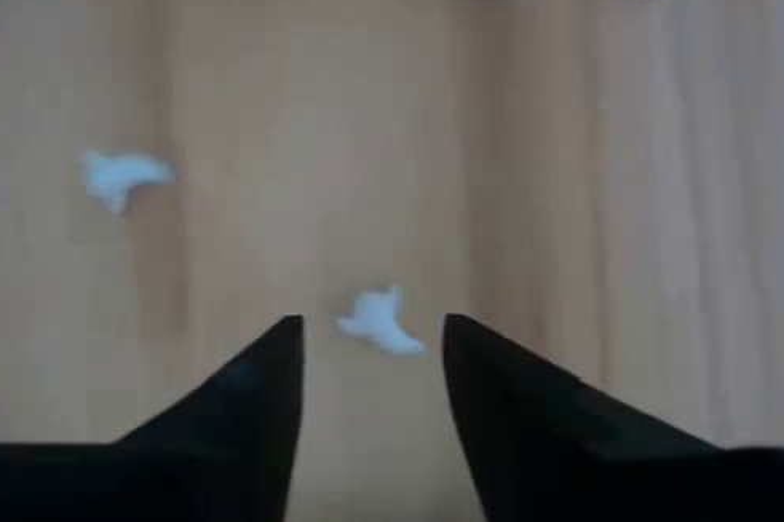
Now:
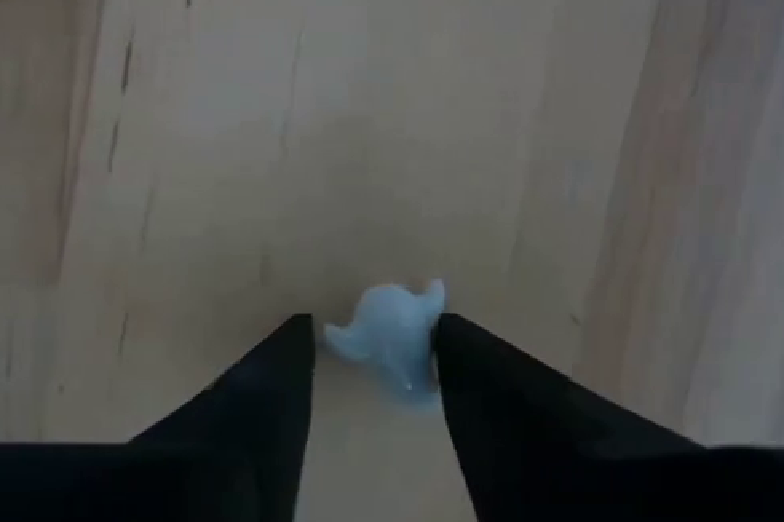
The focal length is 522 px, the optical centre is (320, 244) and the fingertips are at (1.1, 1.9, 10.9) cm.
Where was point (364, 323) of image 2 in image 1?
[360, 315]
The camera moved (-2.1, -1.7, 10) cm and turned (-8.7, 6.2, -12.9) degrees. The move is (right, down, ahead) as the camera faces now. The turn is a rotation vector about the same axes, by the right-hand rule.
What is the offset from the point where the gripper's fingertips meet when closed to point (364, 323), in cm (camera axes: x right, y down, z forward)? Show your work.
Same point in image 1: (360, 315)
Lens distortion: small
Without the rotation = (360, 315) rotated by (8.7, -6.2, 12.9) degrees = (296, 237)
Parallax in y = 237 - 323 = -86 px
Pixels from centre = 237 - 244 = -7 px
Depth = (focal length * move down - pixels from centre * move ahead) / parallax = (522 * (-1.7) - (-7) * 10) / (-86) = (-887.4 - (-70)) / (-86) = -817.4 / (-86) = 9.5 cm
Right of the camera = (x - centre x) * depth / focal length = (364 - 320) * 9.5 / 522 = 0.8 cm
Down from the camera = (y - centre y) * depth / focal length = (323 - 244) * 9.5 / 522 = 1.4 cm
From the fingertips = (right, down, depth) - fingertips = (0.8, 1.4, 9.5) - (1.1, 1.9, 10.9) = (-0.3, -0.5, -1.4) cm
Between the fingers? yes
